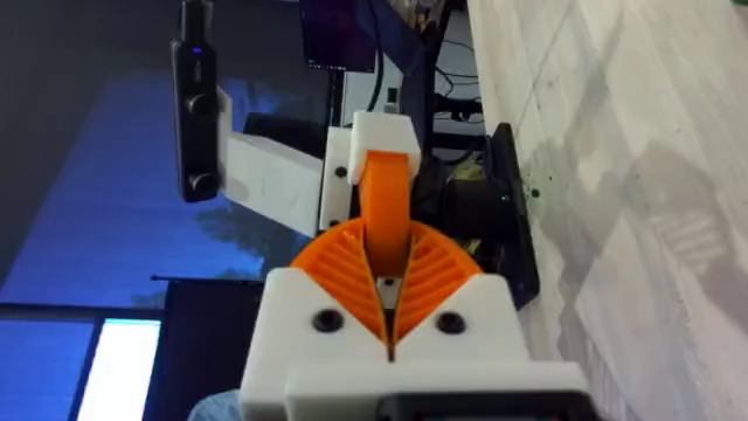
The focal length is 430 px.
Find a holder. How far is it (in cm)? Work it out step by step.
Position in the image: (380, 133)
Endpoints: (350, 147), (418, 147)
Apparent span = 418 - 350 = 68 px
Real span ≈ 3.3 cm
Distance from the camera = focal length × real span / apparent span = 430 × 3.3 / 68 = 20.9 cm
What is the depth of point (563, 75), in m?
0.366
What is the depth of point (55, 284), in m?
2.239
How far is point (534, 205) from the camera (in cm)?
40.6
